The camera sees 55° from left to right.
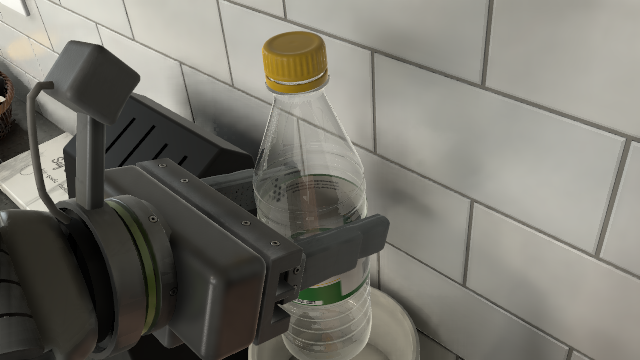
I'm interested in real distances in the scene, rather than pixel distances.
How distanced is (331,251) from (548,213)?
0.395 ft

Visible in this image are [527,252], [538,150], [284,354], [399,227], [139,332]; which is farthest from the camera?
[284,354]

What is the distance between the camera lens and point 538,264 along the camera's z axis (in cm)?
35.3

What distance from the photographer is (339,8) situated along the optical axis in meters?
0.366

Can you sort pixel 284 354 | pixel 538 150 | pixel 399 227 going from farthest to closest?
pixel 284 354 > pixel 399 227 > pixel 538 150

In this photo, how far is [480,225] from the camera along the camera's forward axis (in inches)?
14.61

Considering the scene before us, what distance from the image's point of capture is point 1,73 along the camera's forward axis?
944mm

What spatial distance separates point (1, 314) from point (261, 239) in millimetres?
107

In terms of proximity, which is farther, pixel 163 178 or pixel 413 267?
pixel 413 267

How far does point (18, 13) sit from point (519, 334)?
727 mm

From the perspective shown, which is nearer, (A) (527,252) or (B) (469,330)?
(A) (527,252)

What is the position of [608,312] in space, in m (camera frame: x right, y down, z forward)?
(0.157, 0.072, 0.333)

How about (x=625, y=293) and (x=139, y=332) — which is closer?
(x=139, y=332)

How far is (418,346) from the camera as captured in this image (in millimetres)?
432

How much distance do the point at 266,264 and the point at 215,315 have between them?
3.0cm

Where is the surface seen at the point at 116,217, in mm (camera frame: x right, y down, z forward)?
(-83, 15, 250)

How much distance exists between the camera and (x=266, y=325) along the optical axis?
10.88 inches

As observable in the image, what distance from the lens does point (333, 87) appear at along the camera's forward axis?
0.407 meters

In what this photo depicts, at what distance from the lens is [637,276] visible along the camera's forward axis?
0.309m

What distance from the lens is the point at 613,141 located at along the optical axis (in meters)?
0.281

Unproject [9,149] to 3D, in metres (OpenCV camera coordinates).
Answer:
(-0.446, -0.044, 0.879)

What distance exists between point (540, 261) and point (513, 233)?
0.070 feet

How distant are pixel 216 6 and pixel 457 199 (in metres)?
0.231
